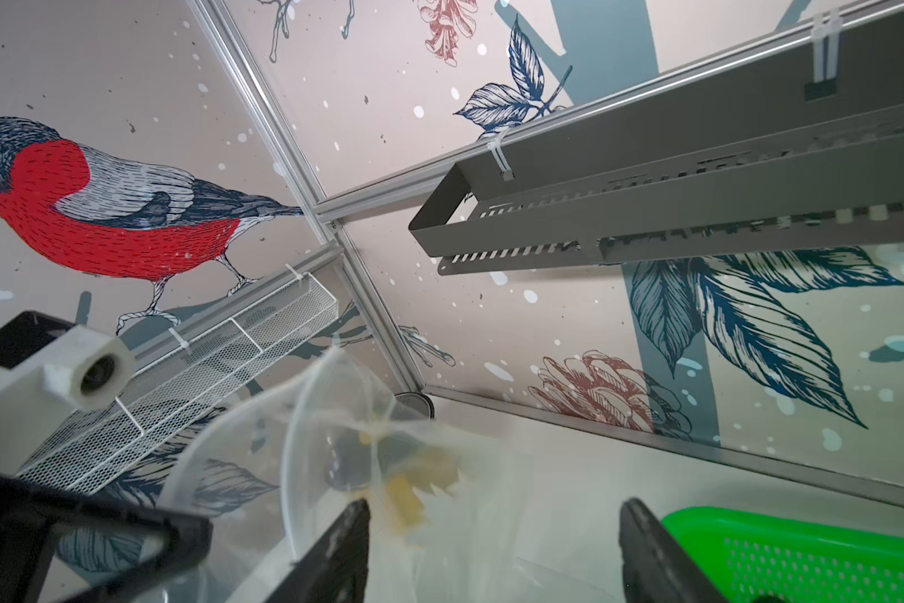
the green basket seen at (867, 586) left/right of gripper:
Right
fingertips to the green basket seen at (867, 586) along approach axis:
11 cm
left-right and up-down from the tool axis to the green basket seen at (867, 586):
28 cm right / 22 cm down
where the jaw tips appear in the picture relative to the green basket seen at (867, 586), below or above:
Above
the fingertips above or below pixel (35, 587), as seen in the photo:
Above
